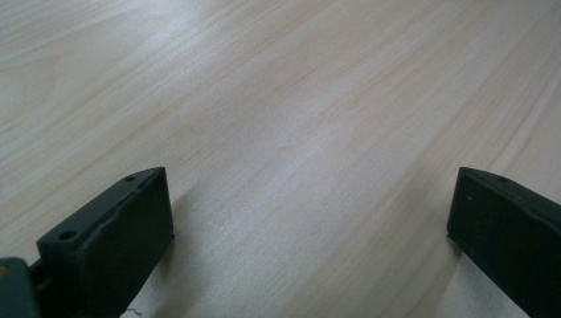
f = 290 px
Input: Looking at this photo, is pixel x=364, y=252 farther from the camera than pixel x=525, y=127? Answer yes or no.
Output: no
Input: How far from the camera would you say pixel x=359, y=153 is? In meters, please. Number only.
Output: 0.119
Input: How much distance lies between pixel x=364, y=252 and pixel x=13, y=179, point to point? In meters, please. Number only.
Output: 0.137
